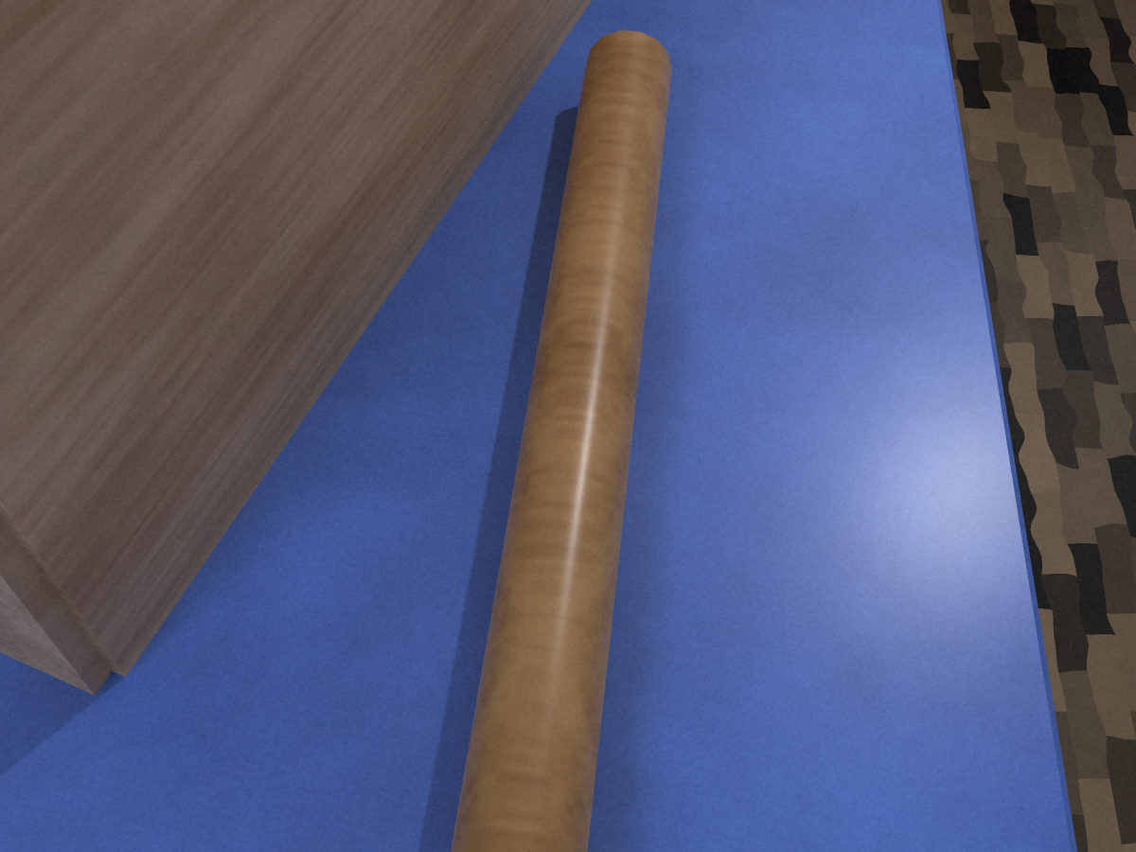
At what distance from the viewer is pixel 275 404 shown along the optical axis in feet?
0.922

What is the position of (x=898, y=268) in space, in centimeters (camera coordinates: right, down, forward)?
(8.9, -4.2, 32.7)

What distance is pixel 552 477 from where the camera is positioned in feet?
0.845

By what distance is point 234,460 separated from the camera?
0.889 feet

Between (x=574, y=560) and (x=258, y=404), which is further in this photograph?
(x=258, y=404)

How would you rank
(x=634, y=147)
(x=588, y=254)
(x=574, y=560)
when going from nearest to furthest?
(x=574, y=560) → (x=588, y=254) → (x=634, y=147)

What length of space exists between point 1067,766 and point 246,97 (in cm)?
105.6

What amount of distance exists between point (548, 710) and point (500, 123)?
0.190m

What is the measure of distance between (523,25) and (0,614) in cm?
21.0

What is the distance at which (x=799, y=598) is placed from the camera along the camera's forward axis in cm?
26.9

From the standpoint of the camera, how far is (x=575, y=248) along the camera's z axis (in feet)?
0.977

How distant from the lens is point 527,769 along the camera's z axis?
22.1 cm

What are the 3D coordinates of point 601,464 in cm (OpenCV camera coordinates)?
(0.7, 0.8, 26.2)

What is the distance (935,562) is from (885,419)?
4.0cm

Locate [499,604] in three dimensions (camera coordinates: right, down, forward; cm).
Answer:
(-1.4, 3.6, 24.6)

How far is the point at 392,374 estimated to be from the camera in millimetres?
305

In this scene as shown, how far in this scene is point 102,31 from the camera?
0.611ft

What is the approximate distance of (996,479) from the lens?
0.944 feet

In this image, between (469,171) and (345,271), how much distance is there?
6.8 cm

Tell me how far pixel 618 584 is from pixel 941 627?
0.071 metres

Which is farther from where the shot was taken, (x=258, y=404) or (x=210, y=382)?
(x=258, y=404)

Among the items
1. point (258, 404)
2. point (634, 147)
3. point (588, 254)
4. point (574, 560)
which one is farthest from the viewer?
point (634, 147)
